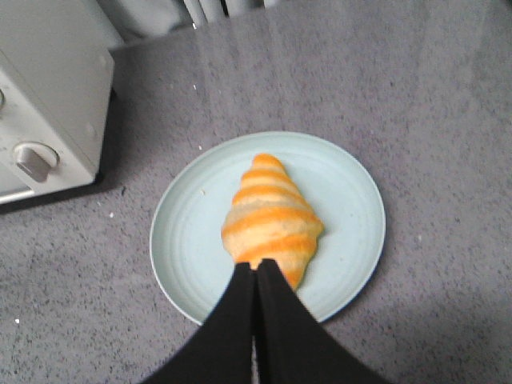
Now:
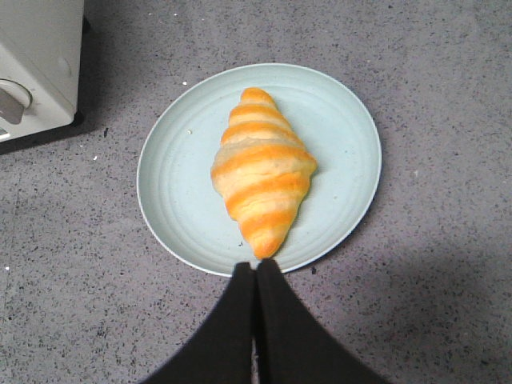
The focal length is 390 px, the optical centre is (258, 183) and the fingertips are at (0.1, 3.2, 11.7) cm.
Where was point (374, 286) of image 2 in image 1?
[380, 350]
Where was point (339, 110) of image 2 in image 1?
[345, 176]
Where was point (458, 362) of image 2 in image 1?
out of view
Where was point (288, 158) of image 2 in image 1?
[295, 220]
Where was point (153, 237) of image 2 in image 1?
[162, 293]
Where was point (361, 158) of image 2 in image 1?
[365, 222]
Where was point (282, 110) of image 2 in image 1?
[290, 174]
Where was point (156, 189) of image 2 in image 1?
[168, 246]
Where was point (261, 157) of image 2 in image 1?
[269, 218]
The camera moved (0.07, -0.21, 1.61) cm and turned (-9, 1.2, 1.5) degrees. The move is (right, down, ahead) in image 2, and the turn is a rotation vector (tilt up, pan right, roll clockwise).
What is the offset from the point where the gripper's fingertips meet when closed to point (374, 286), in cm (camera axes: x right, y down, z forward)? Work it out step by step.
Same point in image 1: (380, 350)
Lens distortion: small
With the camera's turn undone = (380, 350) rotated by (9, -1.2, -1.5) degrees = (368, 278)
Parallax in y = 278 - 286 = -8 px, too small to triangulate
Depth ≈ 28.0 cm
Right of the camera ≈ 8.2 cm
Down from the camera ≈ 7.3 cm
From the fingertips = (right, down, depth) - fingertips = (8.2, 7.3, 28.0) - (0.1, 3.2, 11.7) = (8.1, 4.1, 16.3) cm
Between the fingers? no
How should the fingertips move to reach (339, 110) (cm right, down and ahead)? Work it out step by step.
Same point in image 1: (345, 176)
Lens distortion: small
With the camera's turn undone = (345, 176) rotated by (9, -1.2, -1.5) degrees = (337, 112)
Parallax in x = 337 - 339 = -2 px, too small to triangulate
Depth ≈ 34.4 cm
Right of the camera = (x - centre x) · depth / focal length = (339 - 258) · 34.4 / 390 = 7.1 cm
Down from the camera = (y - centre y) · depth / focal length = (110 - 183) · 34.4 / 390 = -6.4 cm
From the fingertips = (right, down, depth) - fingertips = (7.1, -6.4, 34.4) - (0.1, 3.2, 11.7) = (7.0, -9.6, 22.7) cm
Between the fingers? no
